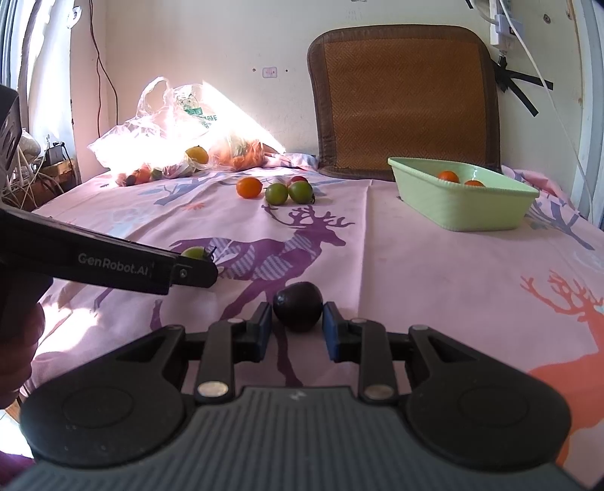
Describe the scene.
A gripper's two jaws are around a dark, round fruit or vegetable on a table with a pink, deer-patterned cloth, while another gripper reaches in from the left. Further back are small orange, green and red round items, plastic bags of produce and a light green container. A brown-backed chair stands behind the table against a pale wall.
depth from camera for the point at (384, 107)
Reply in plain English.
Somewhere near 0.491 m.
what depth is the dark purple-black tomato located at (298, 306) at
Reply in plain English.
Estimated at 0.138 m.
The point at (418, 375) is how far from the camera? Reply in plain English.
That's 0.067 m.
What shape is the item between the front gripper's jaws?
It is round, like a small ball.
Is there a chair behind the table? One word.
Yes
